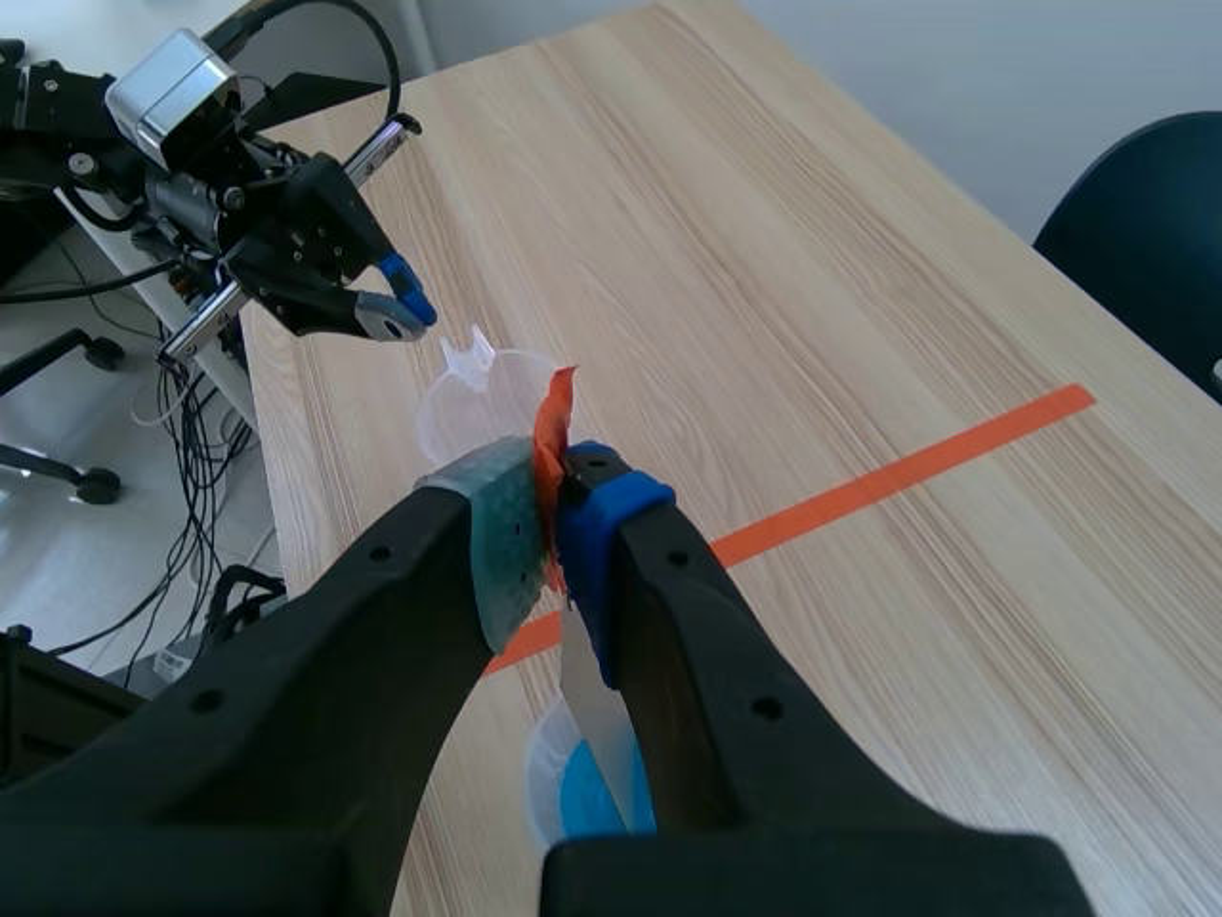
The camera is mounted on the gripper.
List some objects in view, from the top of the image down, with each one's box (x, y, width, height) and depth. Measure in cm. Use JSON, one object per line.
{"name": "dark green chair", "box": [1035, 113, 187, 290], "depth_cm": 57.2}
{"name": "orange tape", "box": [485, 611, 76, 63], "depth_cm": 44.9}

